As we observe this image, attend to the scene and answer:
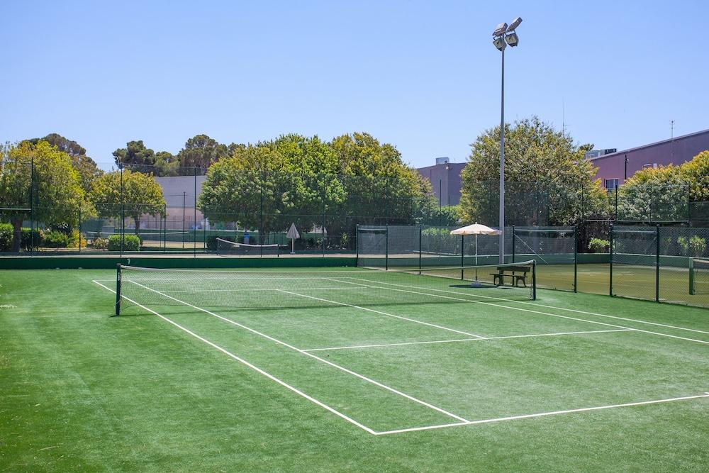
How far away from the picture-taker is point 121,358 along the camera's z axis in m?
12.3

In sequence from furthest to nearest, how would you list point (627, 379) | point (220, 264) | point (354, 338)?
1. point (220, 264)
2. point (354, 338)
3. point (627, 379)

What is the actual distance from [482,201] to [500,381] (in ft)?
120

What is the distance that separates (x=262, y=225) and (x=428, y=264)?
459 inches

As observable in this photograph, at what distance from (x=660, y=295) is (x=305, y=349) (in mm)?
16424

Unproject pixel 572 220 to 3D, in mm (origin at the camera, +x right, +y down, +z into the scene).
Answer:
(14475, -1083, 46750)

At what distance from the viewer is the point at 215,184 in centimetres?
5966

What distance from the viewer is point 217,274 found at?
99.6ft

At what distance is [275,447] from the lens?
7625mm

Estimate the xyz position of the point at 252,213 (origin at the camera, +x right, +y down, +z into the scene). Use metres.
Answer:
(-6.64, -1.48, 45.94)

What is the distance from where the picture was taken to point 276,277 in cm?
2984

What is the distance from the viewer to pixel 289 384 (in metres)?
10.5

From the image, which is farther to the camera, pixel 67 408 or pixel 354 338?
pixel 354 338

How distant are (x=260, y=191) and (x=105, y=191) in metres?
29.0

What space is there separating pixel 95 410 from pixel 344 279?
69.4 feet

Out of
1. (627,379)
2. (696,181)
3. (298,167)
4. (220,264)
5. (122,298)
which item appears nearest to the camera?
(627,379)

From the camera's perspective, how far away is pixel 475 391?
33.9 feet

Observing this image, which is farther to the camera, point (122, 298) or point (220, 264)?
point (220, 264)

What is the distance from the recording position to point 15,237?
1610 inches

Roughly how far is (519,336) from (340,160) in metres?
52.3

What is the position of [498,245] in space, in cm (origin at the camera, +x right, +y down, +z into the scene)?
(828, 53, 4059)

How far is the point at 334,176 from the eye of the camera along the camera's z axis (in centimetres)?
4516

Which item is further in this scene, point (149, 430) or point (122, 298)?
point (122, 298)
